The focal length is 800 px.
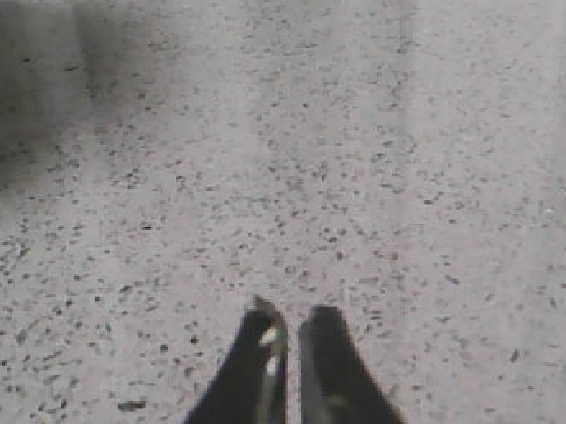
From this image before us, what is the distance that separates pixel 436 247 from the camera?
0.225m

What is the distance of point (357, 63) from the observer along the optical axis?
32.0cm

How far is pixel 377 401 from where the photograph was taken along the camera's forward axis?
89mm

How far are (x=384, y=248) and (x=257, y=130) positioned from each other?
0.077m

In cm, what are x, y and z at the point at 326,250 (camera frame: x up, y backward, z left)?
(-1.1, -22.6, -1.2)

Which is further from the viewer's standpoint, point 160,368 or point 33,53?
point 33,53

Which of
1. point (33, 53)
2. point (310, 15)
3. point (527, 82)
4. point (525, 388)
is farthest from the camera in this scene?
point (310, 15)

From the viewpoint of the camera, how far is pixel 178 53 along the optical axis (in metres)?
0.336

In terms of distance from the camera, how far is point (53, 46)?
1.137 feet

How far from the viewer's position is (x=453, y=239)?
0.228 metres

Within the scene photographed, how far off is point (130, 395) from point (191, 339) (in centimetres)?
2.1

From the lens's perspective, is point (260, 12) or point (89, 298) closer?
point (89, 298)

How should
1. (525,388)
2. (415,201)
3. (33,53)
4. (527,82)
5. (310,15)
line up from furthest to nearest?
(310,15) > (33,53) > (527,82) > (415,201) > (525,388)

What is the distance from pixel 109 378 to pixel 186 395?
0.76 inches

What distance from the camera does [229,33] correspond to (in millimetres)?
350

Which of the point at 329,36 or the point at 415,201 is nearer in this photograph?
the point at 415,201

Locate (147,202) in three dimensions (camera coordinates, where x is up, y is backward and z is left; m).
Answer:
(0.003, -0.249, 0.042)

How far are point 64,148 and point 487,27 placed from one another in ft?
0.607

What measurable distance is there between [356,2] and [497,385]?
0.233 meters

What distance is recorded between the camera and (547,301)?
0.206 m

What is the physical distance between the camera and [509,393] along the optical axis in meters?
0.183

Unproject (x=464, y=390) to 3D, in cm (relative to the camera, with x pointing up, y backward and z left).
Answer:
(-4.0, -18.5, -4.1)

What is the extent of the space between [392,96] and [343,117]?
0.080 ft
